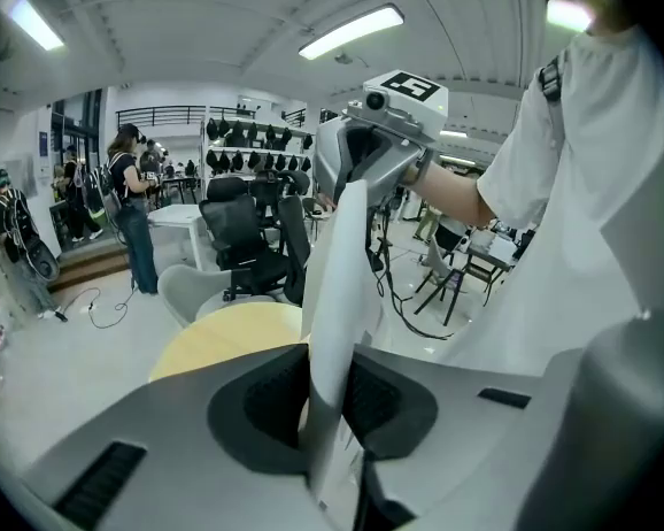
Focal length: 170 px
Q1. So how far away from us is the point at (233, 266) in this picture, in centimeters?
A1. about 126.1 cm

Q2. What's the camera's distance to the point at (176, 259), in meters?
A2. about 1.879 m

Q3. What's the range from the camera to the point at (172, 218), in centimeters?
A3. about 115.1 cm

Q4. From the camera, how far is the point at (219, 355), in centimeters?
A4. about 39.9 cm

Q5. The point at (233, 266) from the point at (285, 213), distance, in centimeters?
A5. about 76.1 cm

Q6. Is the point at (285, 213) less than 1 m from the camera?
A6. yes

